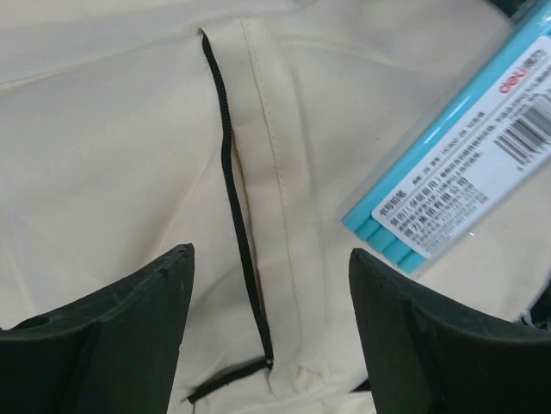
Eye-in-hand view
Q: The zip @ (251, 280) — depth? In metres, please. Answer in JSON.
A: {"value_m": 0.168}
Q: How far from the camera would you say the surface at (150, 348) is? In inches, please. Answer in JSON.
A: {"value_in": 3.8}
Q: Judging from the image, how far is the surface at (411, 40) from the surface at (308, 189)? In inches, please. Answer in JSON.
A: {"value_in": 4.3}
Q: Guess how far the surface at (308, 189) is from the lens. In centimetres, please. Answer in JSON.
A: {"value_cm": 21.6}
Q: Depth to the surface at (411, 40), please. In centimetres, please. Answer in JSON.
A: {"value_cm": 22.2}
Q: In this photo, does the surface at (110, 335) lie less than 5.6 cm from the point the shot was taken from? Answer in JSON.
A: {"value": false}
